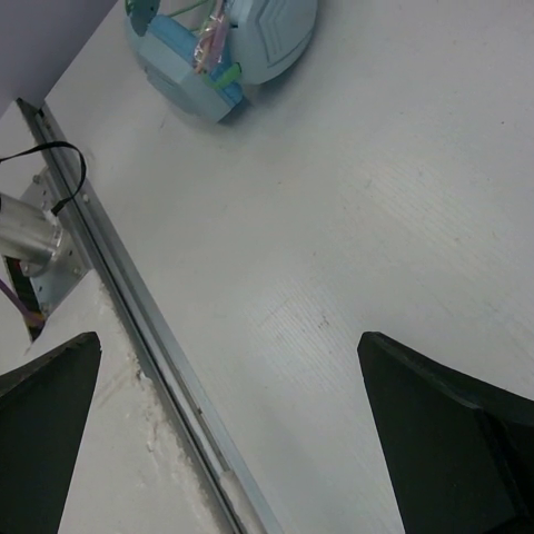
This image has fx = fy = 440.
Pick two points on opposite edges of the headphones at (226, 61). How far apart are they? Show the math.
True span: about 14.2 cm
Edges: (138, 61), (295, 61)
Span in the image = 295 - 138 = 157 px
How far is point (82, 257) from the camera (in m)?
0.484
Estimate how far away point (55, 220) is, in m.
0.514
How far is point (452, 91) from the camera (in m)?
0.316
